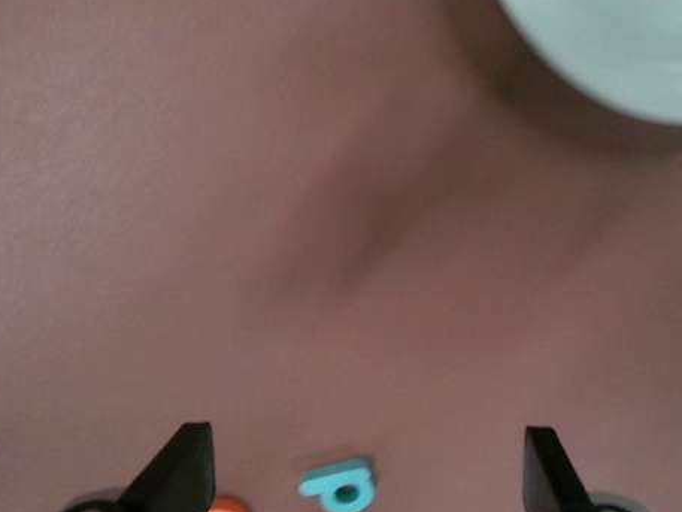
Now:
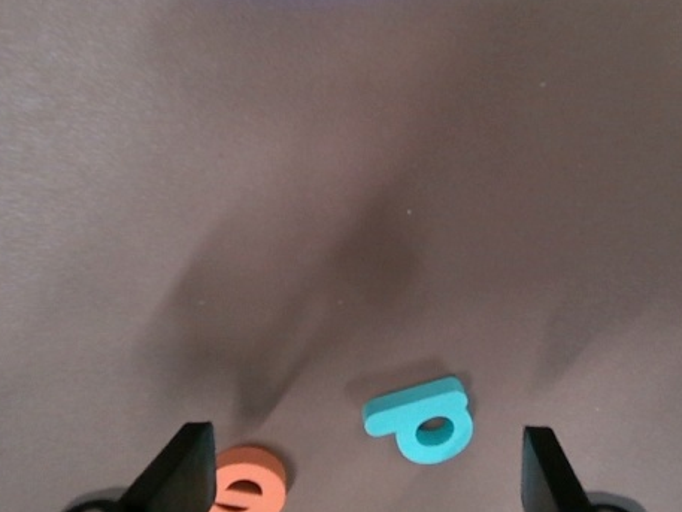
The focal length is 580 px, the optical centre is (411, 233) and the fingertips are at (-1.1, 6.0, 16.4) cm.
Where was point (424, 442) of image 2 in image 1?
[339, 501]
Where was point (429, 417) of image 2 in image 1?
[343, 484]
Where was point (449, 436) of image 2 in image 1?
[356, 498]
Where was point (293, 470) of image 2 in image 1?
out of view
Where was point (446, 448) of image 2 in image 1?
[354, 506]
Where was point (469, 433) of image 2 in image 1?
[370, 496]
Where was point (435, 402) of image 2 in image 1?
[348, 474]
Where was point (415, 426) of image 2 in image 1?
[334, 490]
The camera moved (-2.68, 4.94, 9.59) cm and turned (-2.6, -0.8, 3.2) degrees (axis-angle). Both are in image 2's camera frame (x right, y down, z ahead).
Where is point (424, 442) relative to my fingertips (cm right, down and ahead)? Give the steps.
In image 1: (339, 501)
Lens distortion: small
Corrected for the turn = (339, 501) rotated by (2.6, 0.8, -3.2) degrees = (363, 473)
Parallax in x = 363 - 424 = -61 px
Pixels from centre = 363 - 411 = -48 px
Depth = (focal length * move right - pixels from centre * move ahead) / parallax = (580 * (-2.68) - (-48) * 9.59) / (-61) = (-1554.4 - (-460.32)) / (-61) = -1094.08 / (-61) = 17.9 cm
Right of the camera = (x - centre x) * depth / focal length = (424 - 411) * 17.9 / 580 = 0.4 cm
Down from the camera = (y - centre y) * depth / focal length = (442 - 233) * 17.9 / 580 = 6.5 cm
Offset = (right, down, depth) - fingertips = (0.4, 6.5, 17.9) - (-1.1, 6.0, 16.4) = (1.5, 0.5, 1.5) cm
Would closing now pinch that exact spot? maybe
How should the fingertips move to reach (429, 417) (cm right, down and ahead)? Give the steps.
In image 1: (343, 484)
Lens distortion: small
Corrected for the turn = (343, 484) rotated by (2.6, 0.8, -3.2) degrees = (365, 456)
Parallax in x = 365 - 429 = -64 px
Pixels from centre = 365 - 411 = -46 px
Depth = (focal length * move right - pixels from centre * move ahead) / parallax = (580 * (-2.68) - (-46) * 9.59) / (-64) = (-1554.4 - (-441.14)) / (-64) = -1113.26 / (-64) = 17.4 cm
Right of the camera = (x - centre x) * depth / focal length = (429 - 411) * 17.4 / 580 = 0.5 cm
Down from the camera = (y - centre y) * depth / focal length = (417 - 233) * 17.4 / 580 = 5.5 cm
Offset = (right, down, depth) - fingertips = (0.5, 5.5, 17.4) - (-1.1, 6.0, 16.4) = (1.6, -0.5, 1.0) cm
Would closing now pinch that exact spot? maybe
